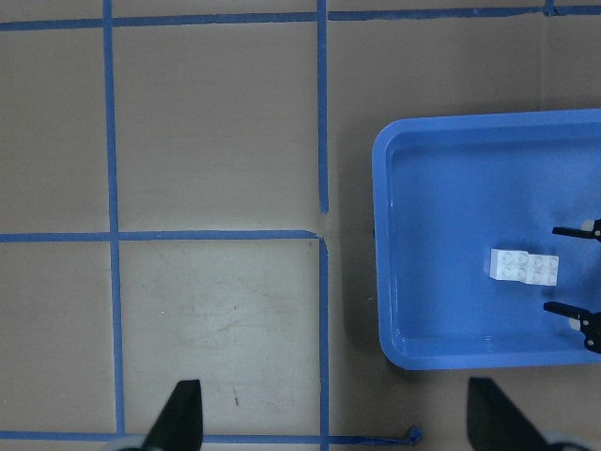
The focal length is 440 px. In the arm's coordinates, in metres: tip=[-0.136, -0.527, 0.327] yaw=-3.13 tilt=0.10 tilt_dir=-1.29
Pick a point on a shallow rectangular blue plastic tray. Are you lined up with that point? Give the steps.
Shallow rectangular blue plastic tray: pixel (466, 185)
Going straight down, the gripper lands at: (324, 273)
Error right in the picture ≈ 0.158 m
Error up in the picture ≈ 0.096 m
Picture right, in the arm's axes = (cos(yaw), sin(yaw)) = (cos(-3.13), sin(-3.13)) = (-1.000, -0.012)
Picture up, in the arm's axes = (-sin(yaw), cos(yaw)) = (0.012, -1.000)
Move = error right * picture right + error up * picture up = 0.158 * (-1.000, -0.012) + 0.096 * (0.012, -1.000) = (-0.157, -0.098) m
Goal = tip + move = (-0.136, -0.527) + (-0.157, -0.098) = (-0.293, -0.625) m
Distance to move = sqrt((-0.157)^2 + (-0.098)^2) = 0.185 m
Lined up (within 0.02 m)? 0.185 >= 0.02, so no
